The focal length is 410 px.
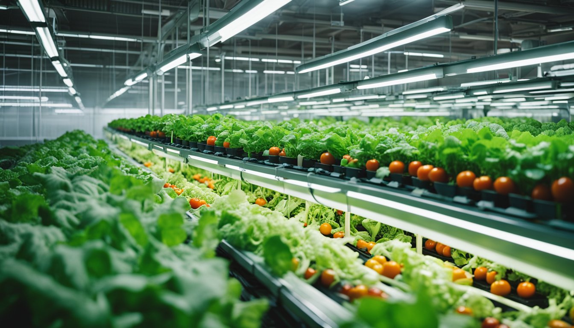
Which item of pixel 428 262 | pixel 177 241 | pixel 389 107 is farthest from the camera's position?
pixel 389 107

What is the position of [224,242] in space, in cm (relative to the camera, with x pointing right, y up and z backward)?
(-45, -57, -294)

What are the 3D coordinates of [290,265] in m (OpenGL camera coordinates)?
(0.02, -0.56, -2.26)

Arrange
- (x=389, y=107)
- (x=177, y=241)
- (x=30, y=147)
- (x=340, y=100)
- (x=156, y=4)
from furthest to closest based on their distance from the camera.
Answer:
(x=389, y=107), (x=340, y=100), (x=156, y=4), (x=30, y=147), (x=177, y=241)

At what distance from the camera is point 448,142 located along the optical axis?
2.43m

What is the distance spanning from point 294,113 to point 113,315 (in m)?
25.7

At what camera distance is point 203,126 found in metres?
5.76

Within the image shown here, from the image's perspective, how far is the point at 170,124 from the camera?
6.77m

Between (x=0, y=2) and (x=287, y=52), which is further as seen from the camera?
(x=287, y=52)

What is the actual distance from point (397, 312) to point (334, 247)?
1.29m

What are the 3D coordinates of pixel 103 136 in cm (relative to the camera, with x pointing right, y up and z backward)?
(-980, 145, -2159)

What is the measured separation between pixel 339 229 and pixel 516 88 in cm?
542

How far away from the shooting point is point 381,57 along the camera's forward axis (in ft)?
68.9

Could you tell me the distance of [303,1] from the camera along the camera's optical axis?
1098cm

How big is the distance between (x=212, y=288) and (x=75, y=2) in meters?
13.0

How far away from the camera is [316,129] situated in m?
4.78

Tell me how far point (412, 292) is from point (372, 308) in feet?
1.01

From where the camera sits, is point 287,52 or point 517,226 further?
point 287,52

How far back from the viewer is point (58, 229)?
206 centimetres

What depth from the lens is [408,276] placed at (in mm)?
2301

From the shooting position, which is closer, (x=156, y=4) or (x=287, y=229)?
(x=287, y=229)

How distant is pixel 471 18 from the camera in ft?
45.0

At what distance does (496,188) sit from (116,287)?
179 centimetres
